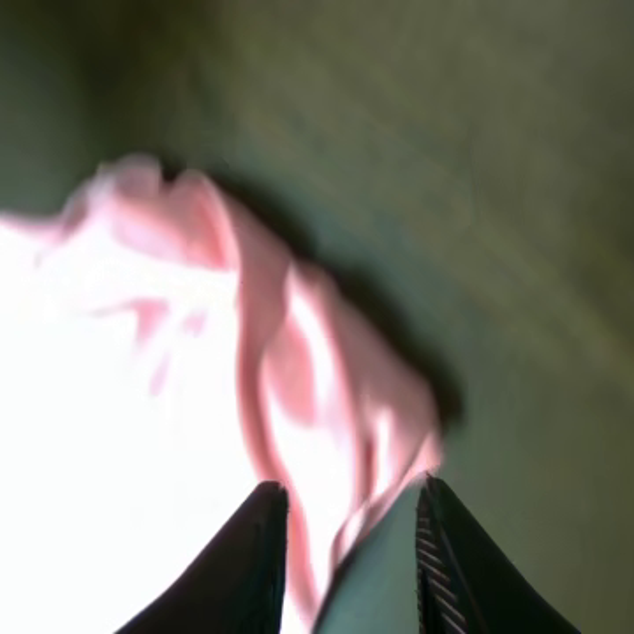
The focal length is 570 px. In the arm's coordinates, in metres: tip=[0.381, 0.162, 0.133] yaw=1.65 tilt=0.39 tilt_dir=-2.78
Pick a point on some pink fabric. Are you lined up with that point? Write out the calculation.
Pink fabric: pixel (150, 368)
Going straight down, the gripper lands at: (390, 384)
Offset right in the image ~ -0.099 m
Offset up in the image ~ 0.004 m
Image right, in the arm's axes = (cos(yaw), sin(yaw)) = (cos(1.65), sin(1.65)) = (-0.079, 0.997)
Image up, in the arm's axes = (-sin(yaw), cos(yaw)) = (-0.997, -0.079)
Move = offset right * image right + offset up * image up = -0.099 * (-0.079, 0.997) + 0.004 * (-0.997, -0.079) = (0.004, -0.099) m
Target = tip + move = (0.381, 0.162) + (0.004, -0.099) = (0.385, 0.063) m
Distance to move = sqrt(0.004**2 + (-0.099)**2) = 0.099 m
Lined up (within 0.02 m)? 0.099 >= 0.02, so no
